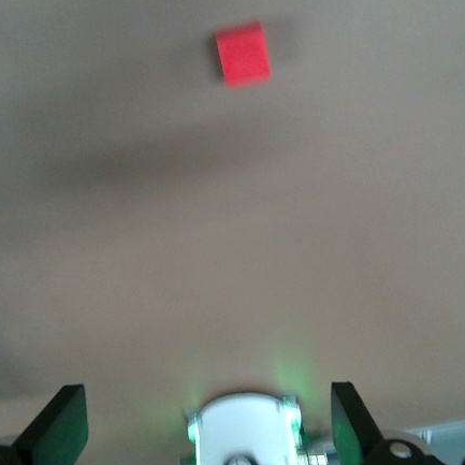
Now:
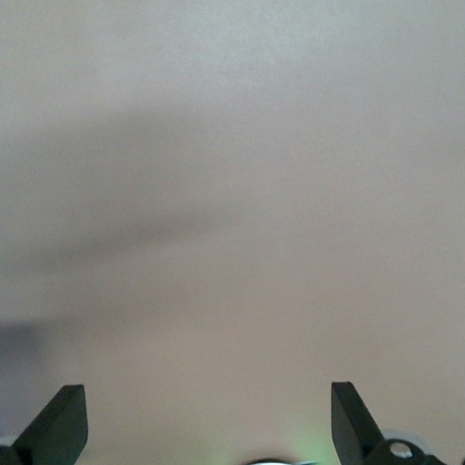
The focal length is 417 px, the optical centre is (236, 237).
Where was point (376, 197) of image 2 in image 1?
[373, 87]
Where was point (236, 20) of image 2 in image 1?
out of view
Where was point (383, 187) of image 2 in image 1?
[385, 71]
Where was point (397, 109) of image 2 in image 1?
out of view
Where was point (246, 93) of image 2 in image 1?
out of view
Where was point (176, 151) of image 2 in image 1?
[51, 29]
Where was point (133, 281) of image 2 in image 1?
[41, 217]
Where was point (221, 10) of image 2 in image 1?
out of view
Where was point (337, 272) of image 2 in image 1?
[316, 195]
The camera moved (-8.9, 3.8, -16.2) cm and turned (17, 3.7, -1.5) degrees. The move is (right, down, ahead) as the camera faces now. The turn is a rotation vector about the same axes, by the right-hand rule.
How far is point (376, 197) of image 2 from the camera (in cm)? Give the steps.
Same point in image 1: (373, 87)
Lens distortion: small
Corrected for the turn = (373, 87) rotated by (-17, -3.7, 1.5) degrees = (339, 221)
Shift in x = 339 - 376 = -37 px
Pixels from centre = 339 - 236 = 103 px
Depth = (focal length * move right - pixels from centre * move ahead) / shift = (417 * (-8.9) - 103 * (-16.2)) / (-37) = (-3711.3 - (-1668.6)) / (-37) = -2042.7 / (-37) = 55.2 cm
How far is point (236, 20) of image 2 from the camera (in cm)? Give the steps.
Same point in image 1: out of view, so can't triangulate
Depth by eye: about 45.7 cm
